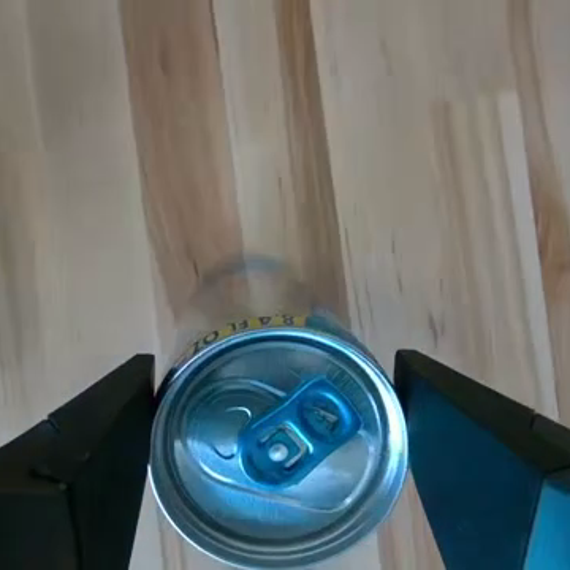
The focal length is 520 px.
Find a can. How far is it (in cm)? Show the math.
Pixel: (279, 467)
Endpoints: (171, 522), (355, 339)
Size in pixels = sqrt((355 - 171)**2 + (522 - 339)**2) = 260 px
True size ~ 5.0 cm
Distance from the camera = focal length * true size / size in pixels = 520 * 5.0 / 260 = 10.0 cm
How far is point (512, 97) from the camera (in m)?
0.230
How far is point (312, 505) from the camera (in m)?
0.102
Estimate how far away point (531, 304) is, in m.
0.230
